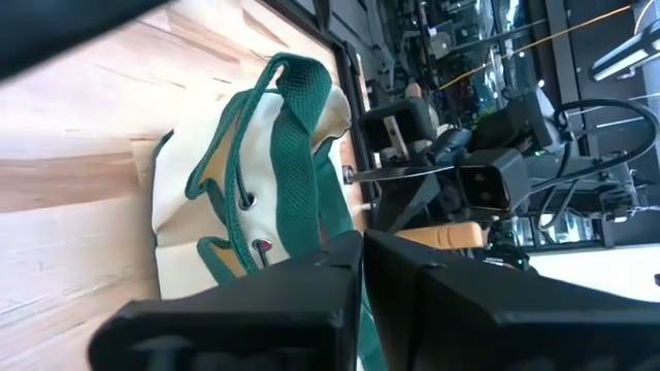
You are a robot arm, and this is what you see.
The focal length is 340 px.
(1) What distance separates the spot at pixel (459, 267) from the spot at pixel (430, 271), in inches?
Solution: 0.3 inches
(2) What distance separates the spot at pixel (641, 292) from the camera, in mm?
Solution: 3625 millimeters
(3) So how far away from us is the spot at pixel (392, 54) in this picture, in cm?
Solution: 448.6 centimeters
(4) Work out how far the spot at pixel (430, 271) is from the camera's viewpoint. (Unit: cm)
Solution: 6.3 centimeters
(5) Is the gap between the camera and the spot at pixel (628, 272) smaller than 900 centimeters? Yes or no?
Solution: yes
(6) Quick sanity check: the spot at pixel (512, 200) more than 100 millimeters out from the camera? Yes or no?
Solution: yes
